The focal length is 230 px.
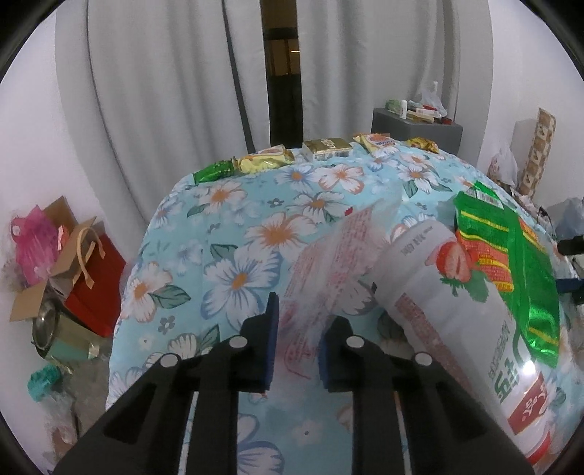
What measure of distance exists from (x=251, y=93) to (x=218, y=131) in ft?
0.750

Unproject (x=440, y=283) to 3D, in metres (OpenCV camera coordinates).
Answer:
(0.071, 0.018, 0.090)

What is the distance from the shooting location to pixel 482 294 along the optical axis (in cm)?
7.8

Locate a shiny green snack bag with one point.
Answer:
(518,263)

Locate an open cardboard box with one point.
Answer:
(40,292)

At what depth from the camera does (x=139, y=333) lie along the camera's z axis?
14.3 centimetres

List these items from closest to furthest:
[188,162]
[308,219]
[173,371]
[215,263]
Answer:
[173,371] < [215,263] < [308,219] < [188,162]

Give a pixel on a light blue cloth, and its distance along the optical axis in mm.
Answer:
(256, 227), 218 mm

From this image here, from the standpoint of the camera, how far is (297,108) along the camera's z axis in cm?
98.3

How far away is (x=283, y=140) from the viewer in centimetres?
108.7

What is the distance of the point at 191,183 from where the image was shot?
0.338 m

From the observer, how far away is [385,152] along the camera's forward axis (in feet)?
1.077

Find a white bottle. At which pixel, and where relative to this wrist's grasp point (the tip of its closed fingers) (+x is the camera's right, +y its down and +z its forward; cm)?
[449, 292], offset (7.5, -1.3, -4.5)

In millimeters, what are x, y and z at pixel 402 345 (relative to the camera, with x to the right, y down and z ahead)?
(72, 65, 124)

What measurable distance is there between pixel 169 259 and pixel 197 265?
1.44 inches

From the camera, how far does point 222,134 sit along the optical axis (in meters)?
0.893

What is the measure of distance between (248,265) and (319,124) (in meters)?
1.028

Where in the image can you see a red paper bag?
(99, 281)

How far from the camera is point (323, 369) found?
73 mm

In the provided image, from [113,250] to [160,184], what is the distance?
1.264 feet

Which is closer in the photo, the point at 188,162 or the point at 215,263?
the point at 215,263

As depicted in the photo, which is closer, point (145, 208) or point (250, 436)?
point (250, 436)
